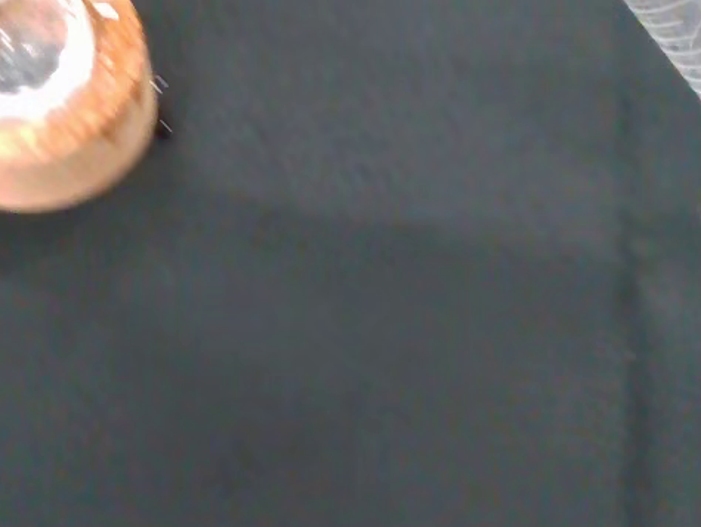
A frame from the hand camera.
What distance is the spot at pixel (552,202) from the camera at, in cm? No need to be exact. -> 31cm, roughly.
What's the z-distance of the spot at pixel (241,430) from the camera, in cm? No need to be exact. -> About 27cm from the camera.
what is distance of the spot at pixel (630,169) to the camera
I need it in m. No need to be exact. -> The depth is 0.32m.
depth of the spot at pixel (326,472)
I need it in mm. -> 266mm from the camera.
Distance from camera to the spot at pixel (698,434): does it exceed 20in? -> Nope
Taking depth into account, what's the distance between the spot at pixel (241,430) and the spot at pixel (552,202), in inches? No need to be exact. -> About 5in.
